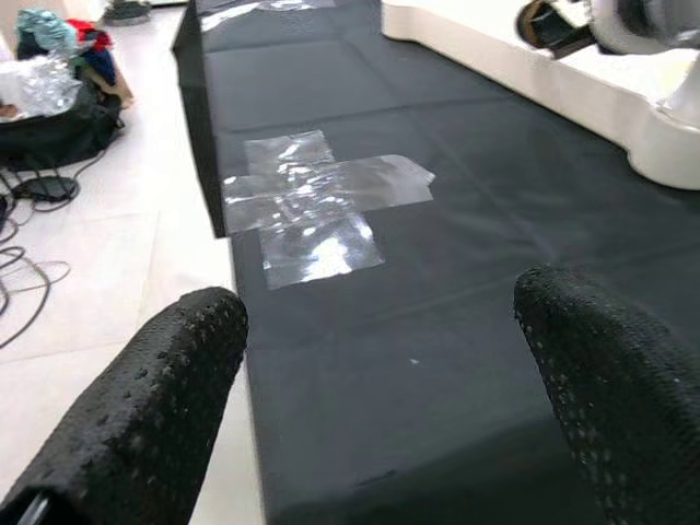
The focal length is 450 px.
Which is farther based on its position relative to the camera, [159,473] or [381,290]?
[381,290]

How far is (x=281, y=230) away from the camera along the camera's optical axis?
25.3 cm

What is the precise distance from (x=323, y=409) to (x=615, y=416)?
117 mm

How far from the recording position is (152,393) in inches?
2.44

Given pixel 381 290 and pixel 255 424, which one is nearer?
pixel 255 424

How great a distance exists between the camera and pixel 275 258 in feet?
0.770

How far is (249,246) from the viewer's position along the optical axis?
244 mm

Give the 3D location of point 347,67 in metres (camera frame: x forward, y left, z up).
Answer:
(0.445, 0.008, 0.196)

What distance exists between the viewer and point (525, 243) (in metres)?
0.239

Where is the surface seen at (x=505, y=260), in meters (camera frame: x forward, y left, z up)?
(0.229, -0.077, 0.001)

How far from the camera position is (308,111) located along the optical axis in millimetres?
372

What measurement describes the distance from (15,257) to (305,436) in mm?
1507

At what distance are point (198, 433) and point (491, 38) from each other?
1.407ft

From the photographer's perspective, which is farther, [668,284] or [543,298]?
[668,284]

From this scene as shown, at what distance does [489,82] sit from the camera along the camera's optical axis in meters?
0.414

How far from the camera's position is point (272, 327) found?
0.654 ft

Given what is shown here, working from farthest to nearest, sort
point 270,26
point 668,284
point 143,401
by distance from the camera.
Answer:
point 270,26 > point 668,284 > point 143,401

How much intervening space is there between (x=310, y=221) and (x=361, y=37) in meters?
0.345

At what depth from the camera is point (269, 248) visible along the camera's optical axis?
24.1cm

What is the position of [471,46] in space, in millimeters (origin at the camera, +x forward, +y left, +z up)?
(427, -112, 208)

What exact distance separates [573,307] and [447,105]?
0.331 metres

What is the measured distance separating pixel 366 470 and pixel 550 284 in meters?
0.099

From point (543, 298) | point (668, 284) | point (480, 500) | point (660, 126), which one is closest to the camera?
point (543, 298)
